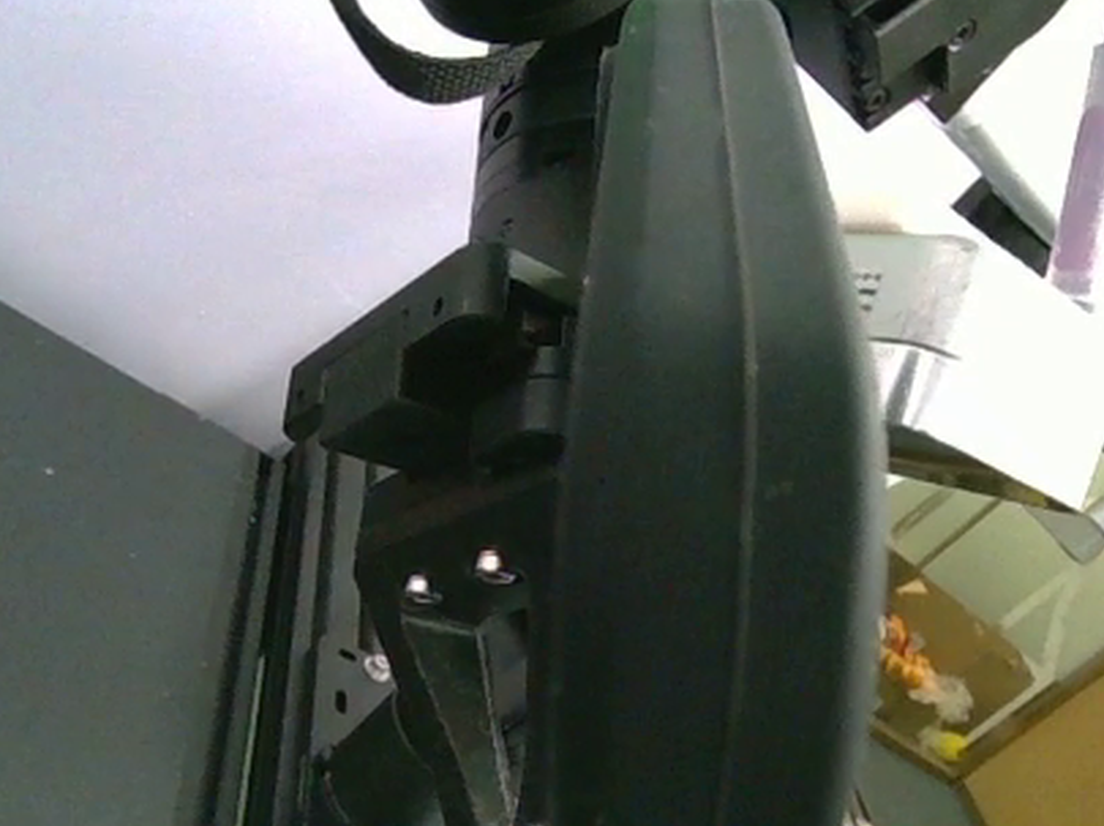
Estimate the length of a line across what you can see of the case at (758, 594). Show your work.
Physical size: about 1.5 cm
Edges: (553, 573), (875, 607)
Apparent size = sqrt((875 - 553)^2 + (607 - 573)^2) = 324 px
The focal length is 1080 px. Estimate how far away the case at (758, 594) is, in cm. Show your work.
Distance = focal length * physical size / apparent size = 1080 * 1.5 / 324 = 5.0 cm
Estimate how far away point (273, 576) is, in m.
0.590
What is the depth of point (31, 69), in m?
0.573
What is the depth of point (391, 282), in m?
0.678
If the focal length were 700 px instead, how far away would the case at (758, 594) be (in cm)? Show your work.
Distance = focal length * physical size / apparent size = 700 * 1.5 / 324 = 3.2 cm
